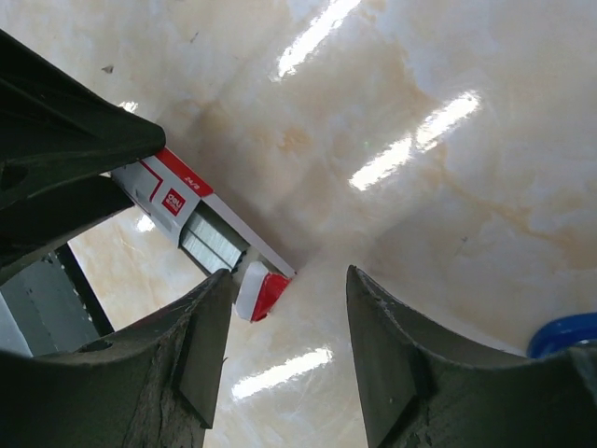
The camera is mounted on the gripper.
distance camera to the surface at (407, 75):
12.9 centimetres.
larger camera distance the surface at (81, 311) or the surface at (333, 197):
The surface at (81, 311).
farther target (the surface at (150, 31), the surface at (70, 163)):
The surface at (150, 31).
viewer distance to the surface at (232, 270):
17.2 centimetres.
